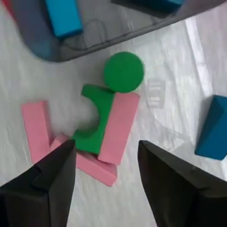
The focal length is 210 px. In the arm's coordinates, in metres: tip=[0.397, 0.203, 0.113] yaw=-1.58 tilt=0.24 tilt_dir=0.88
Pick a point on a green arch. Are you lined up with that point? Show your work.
Green arch: at (106, 112)
Going straight down, the gripper lands at: (118, 113)
Error right in the image ~ -0.011 m
Error up in the image ~ 0.002 m
Image right, in the arm's axes = (cos(yaw), sin(yaw)) = (cos(-1.58), sin(-1.58)) = (-0.009, -1.000)
Image up, in the arm's axes = (-sin(yaw), cos(yaw)) = (1.000, -0.009)
Move = error right * image right + error up * image up = -0.011 * (-0.009, -1.000) + 0.002 * (1.000, -0.009) = (0.002, 0.011) m
Goal = tip + move = (0.397, 0.203) + (0.002, 0.011) = (0.399, 0.214) m
Distance to move = sqrt(0.002**2 + 0.011**2) = 0.011 m
Lined up (within 0.02 m)? 0.011 < 0.02, so yes
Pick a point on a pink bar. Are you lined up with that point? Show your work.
Pink bar: at (118, 127)
Going straight down, the gripper lands at: (118, 113)
Error right in the image ~ 0.001 m
Error up in the image ~ -0.014 m
Image right, in the arm's axes = (cos(yaw), sin(yaw)) = (cos(-1.58), sin(-1.58)) = (-0.009, -1.000)
Image up, in the arm's axes = (-sin(yaw), cos(yaw)) = (1.000, -0.009)
Move = error right * image right + error up * image up = 0.001 * (-0.009, -1.000) + (-0.014) * (1.000, -0.009) = (-0.014, -0.001) m
Goal = tip + move = (0.397, 0.203) + (-0.014, -0.001) = (0.383, 0.202) m
Distance to move = sqrt((-0.014)**2 + (-0.001)**2) = 0.014 m
Lined up (within 0.02 m)? 0.014 < 0.02, so yes
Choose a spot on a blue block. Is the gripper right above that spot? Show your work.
Blue block: at (224, 124)
Going straight down, the gripper lands at: (118, 113)
Error right in the image ~ 0.098 m
Error up in the image ~ -0.007 m
Image right, in the arm's axes = (cos(yaw), sin(yaw)) = (cos(-1.58), sin(-1.58)) = (-0.009, -1.000)
Image up, in the arm's axes = (-sin(yaw), cos(yaw)) = (1.000, -0.009)
Move = error right * image right + error up * image up = 0.098 * (-0.009, -1.000) + (-0.007) * (1.000, -0.009) = (-0.008, -0.098) m
Goal = tip + move = (0.397, 0.203) + (-0.008, -0.098) = (0.389, 0.105) m
Distance to move = sqrt((-0.008)**2 + (-0.098)**2) = 0.098 m
Lined up (within 0.02 m)? 0.098 >= 0.02, so no
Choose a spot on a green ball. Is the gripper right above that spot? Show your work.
Green ball: at (123, 70)
Going straight down, the gripper lands at: (118, 113)
Error right in the image ~ 0.005 m
Error up in the image ~ 0.041 m
Image right, in the arm's axes = (cos(yaw), sin(yaw)) = (cos(-1.58), sin(-1.58)) = (-0.009, -1.000)
Image up, in the arm's axes = (-sin(yaw), cos(yaw)) = (1.000, -0.009)
Move = error right * image right + error up * image up = 0.005 * (-0.009, -1.000) + 0.041 * (1.000, -0.009) = (0.041, -0.005) m
Goal = tip + move = (0.397, 0.203) + (0.041, -0.005) = (0.438, 0.198) m
Distance to move = sqrt(0.041**2 + (-0.005)**2) = 0.041 m
Lined up (within 0.02 m)? 0.041 >= 0.02, so no
